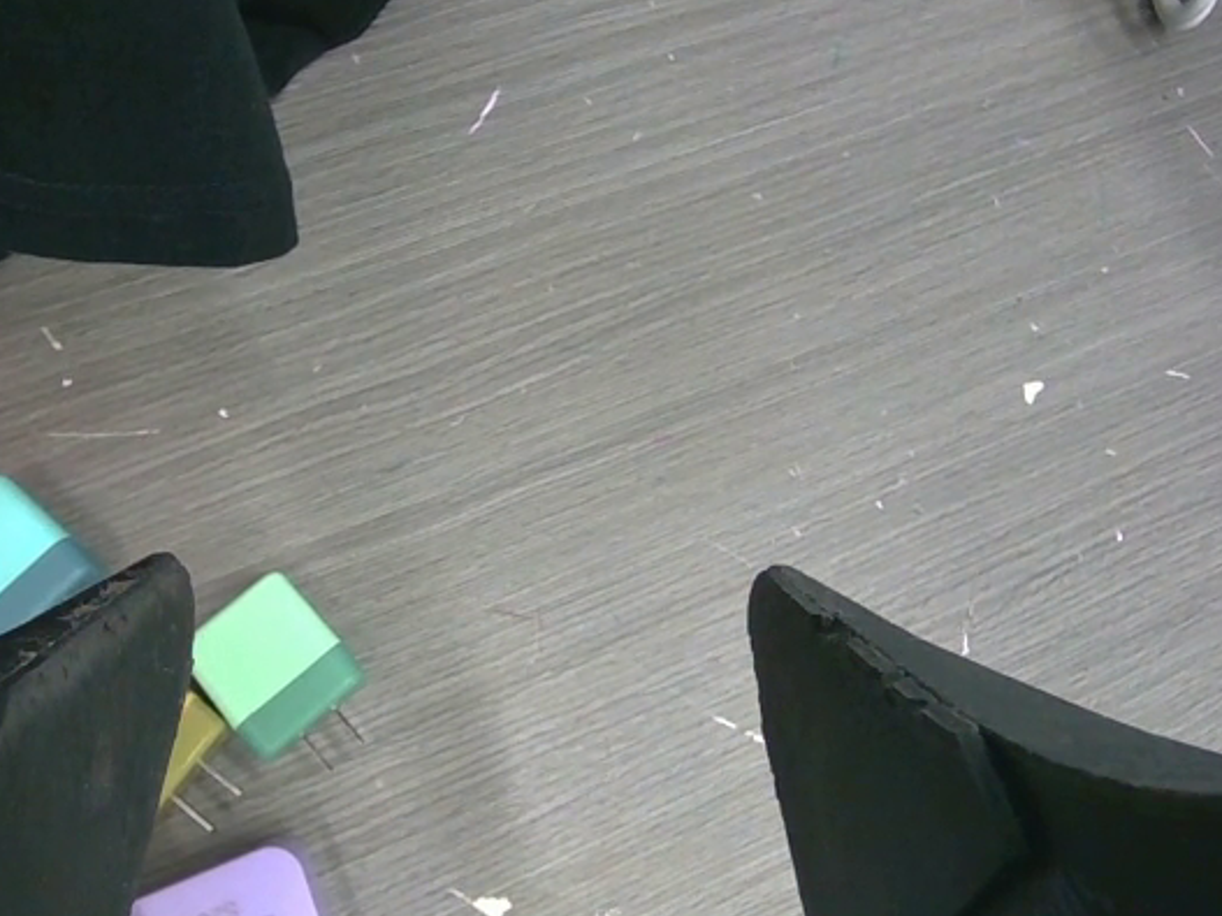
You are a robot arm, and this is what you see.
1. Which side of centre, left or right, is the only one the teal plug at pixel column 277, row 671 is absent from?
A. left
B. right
B
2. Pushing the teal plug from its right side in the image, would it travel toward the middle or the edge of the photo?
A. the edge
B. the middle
A
